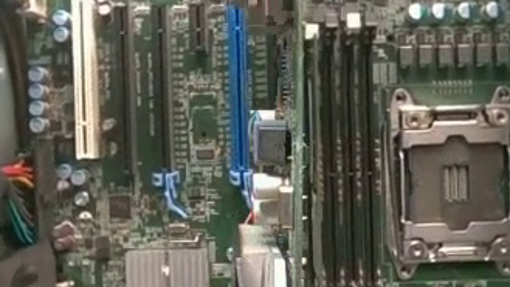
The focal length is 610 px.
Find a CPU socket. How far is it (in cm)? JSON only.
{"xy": [451, 157], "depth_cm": 32.8}
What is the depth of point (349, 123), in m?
0.328
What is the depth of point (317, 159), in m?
0.329
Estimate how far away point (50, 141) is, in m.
0.332
